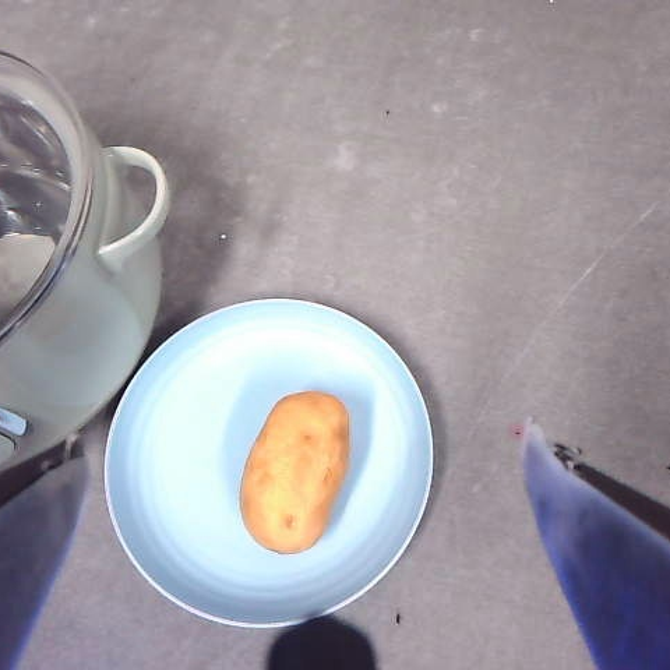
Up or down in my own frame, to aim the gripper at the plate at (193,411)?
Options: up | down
down
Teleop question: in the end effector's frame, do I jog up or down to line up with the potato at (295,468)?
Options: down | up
down
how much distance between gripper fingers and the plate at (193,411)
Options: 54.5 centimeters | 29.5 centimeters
29.5 centimeters
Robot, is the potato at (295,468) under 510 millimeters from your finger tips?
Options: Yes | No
Yes
